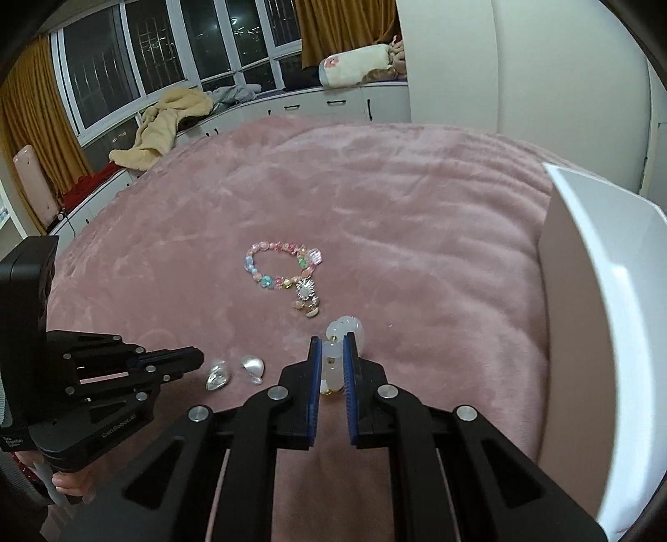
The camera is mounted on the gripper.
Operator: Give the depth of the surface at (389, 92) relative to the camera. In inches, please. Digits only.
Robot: 43.7
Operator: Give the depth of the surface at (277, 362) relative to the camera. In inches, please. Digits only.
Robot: 7.8
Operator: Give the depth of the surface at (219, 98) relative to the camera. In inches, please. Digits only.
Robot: 59.6
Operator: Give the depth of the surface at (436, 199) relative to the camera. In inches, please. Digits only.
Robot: 11.6
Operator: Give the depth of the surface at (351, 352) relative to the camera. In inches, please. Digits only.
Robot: 4.1
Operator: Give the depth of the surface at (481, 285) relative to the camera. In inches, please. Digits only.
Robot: 7.9
